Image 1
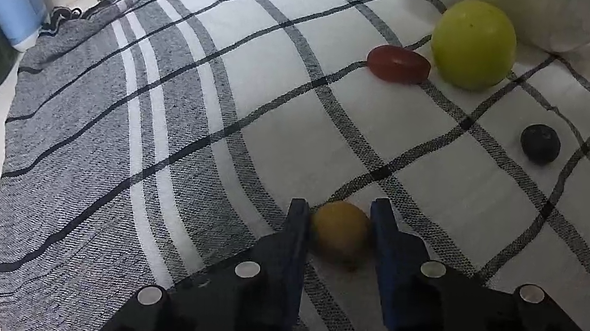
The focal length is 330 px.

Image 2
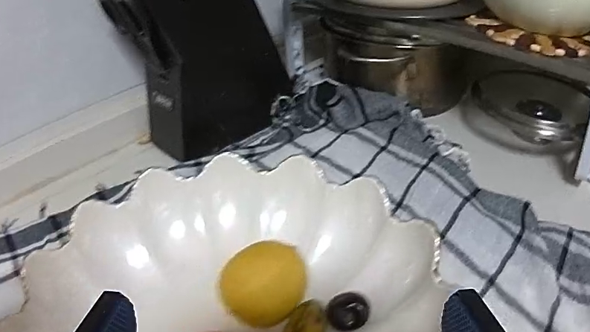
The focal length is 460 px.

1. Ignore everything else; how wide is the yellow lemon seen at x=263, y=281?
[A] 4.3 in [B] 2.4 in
[B]
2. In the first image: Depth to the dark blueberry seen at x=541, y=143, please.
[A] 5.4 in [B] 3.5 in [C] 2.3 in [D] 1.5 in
[A]
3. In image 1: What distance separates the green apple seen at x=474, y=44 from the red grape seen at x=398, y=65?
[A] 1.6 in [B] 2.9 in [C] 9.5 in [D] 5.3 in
[A]
